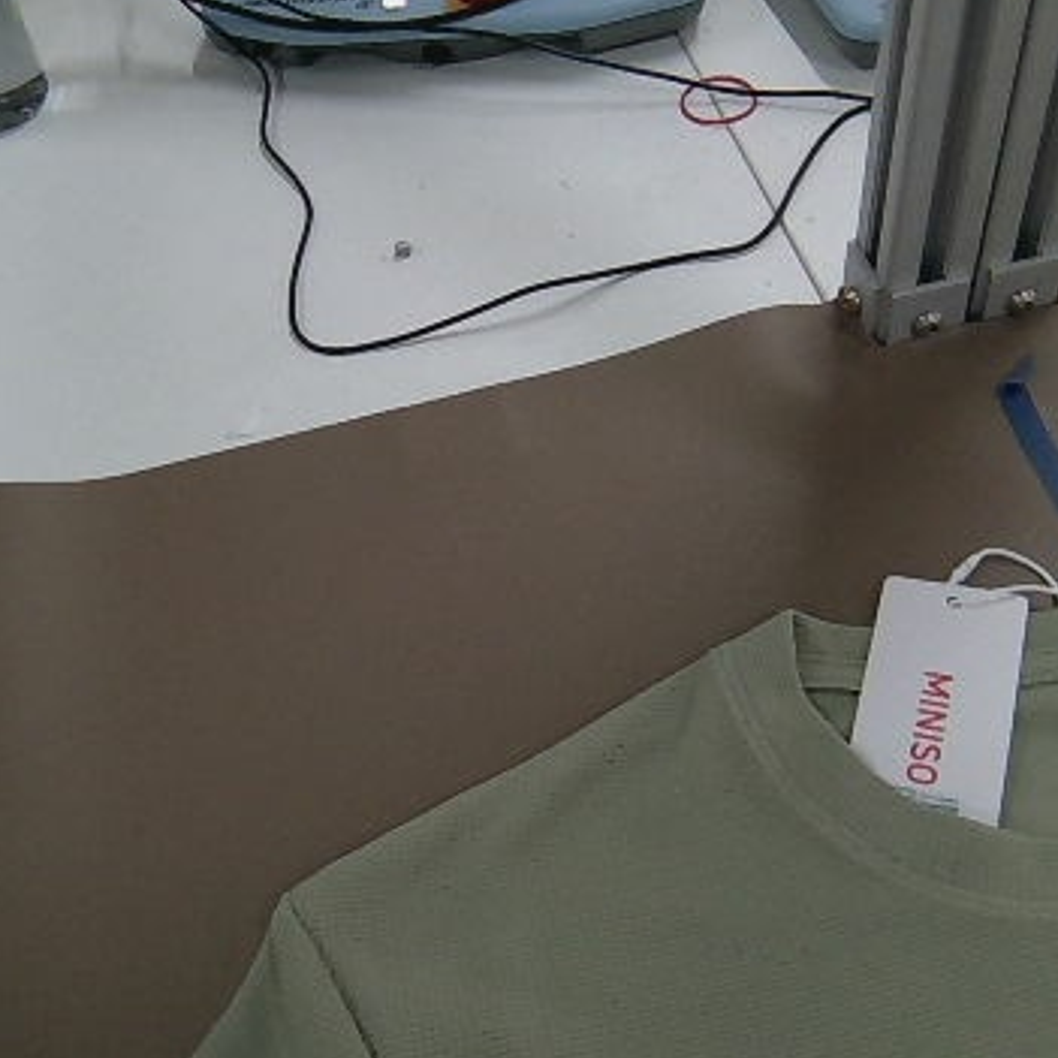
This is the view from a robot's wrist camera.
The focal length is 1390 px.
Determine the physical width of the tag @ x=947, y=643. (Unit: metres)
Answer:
0.041m
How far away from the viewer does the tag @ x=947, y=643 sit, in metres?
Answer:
0.404m
